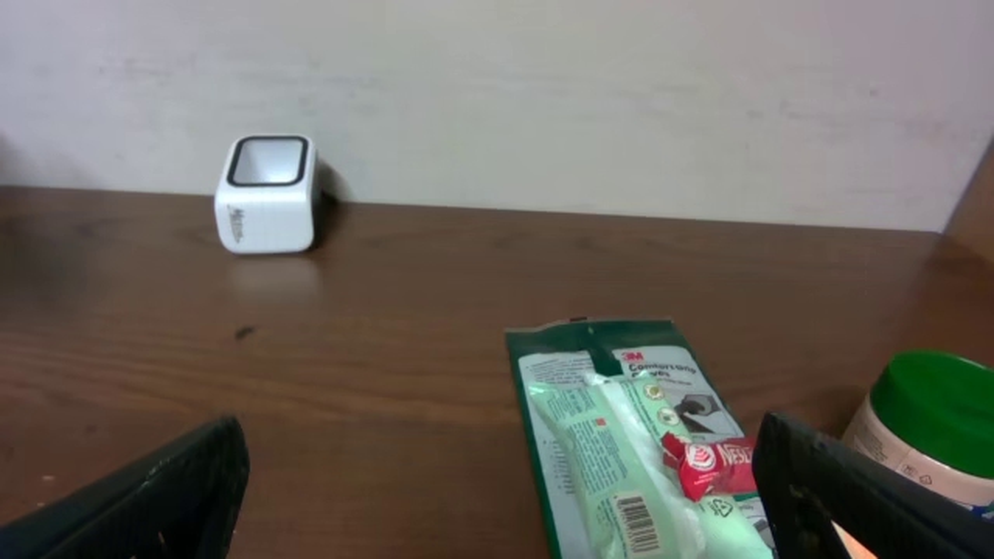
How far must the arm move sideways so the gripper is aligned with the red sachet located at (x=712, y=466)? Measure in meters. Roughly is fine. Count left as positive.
-0.10
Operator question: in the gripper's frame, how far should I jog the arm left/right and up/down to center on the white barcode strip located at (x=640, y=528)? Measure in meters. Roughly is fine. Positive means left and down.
(-0.07, 0.13)
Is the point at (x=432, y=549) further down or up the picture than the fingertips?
down
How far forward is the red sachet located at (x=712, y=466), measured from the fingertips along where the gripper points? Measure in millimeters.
105
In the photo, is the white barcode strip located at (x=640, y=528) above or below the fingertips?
below
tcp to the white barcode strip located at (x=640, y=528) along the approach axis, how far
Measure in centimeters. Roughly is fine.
9
